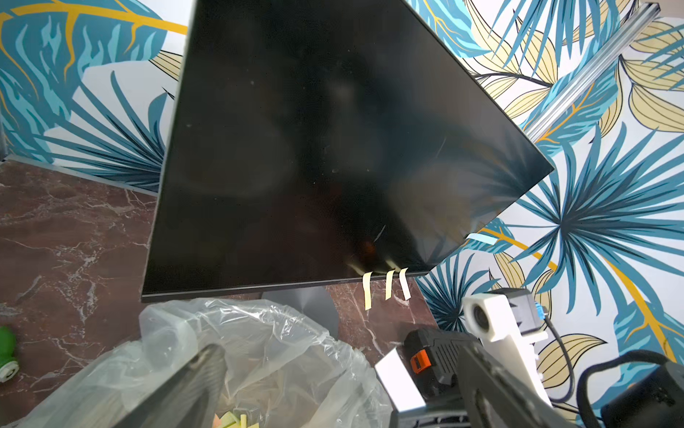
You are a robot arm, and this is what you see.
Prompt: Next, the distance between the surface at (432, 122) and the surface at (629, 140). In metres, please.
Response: 0.704m

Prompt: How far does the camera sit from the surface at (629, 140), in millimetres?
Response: 602mm

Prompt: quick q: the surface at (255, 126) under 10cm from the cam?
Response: No

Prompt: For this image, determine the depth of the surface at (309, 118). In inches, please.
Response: 7.9in

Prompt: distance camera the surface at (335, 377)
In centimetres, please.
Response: 24.5cm

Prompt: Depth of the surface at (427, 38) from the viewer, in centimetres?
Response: 19.0cm

